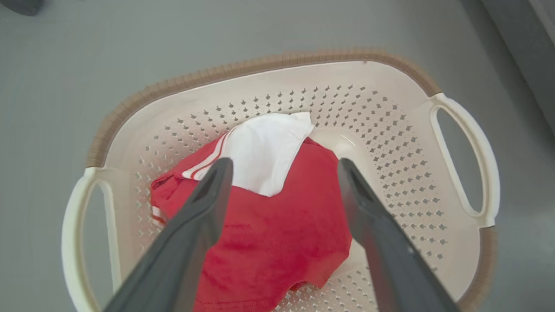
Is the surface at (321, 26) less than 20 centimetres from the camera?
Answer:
no
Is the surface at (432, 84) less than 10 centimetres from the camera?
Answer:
no
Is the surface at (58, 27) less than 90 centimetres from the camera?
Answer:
yes
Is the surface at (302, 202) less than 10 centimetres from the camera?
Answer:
no
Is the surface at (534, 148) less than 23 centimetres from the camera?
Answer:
no
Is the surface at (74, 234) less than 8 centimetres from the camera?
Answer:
no
